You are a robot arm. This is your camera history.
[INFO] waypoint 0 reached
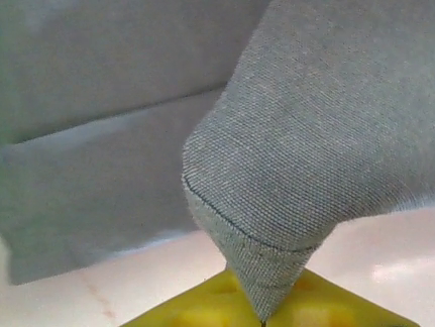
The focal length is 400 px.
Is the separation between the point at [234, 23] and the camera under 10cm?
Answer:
no
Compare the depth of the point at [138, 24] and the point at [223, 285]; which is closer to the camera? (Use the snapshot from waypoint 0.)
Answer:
the point at [223, 285]
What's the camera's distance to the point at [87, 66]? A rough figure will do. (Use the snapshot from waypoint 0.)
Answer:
28cm
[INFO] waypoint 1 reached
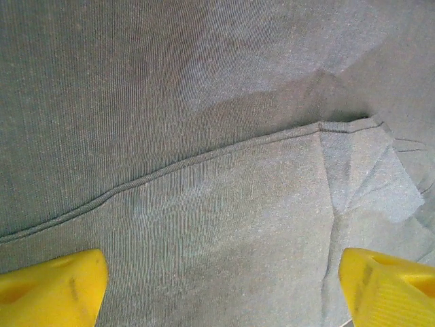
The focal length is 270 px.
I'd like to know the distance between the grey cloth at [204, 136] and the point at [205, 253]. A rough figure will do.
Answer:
5cm
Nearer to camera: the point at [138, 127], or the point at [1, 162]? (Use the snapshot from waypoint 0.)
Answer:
the point at [138, 127]
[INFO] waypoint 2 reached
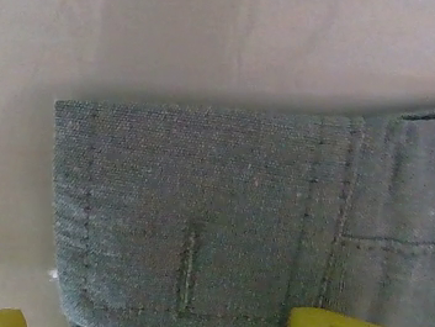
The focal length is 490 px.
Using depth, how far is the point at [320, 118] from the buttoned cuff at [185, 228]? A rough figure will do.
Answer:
3cm
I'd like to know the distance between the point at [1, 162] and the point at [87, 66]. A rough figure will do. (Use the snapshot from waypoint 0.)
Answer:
11cm
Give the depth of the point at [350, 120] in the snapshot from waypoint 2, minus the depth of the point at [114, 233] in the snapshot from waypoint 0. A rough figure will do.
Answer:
-22cm
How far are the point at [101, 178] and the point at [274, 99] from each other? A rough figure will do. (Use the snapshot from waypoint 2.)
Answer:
4cm
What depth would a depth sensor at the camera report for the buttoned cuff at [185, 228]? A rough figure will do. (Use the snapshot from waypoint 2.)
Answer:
9cm
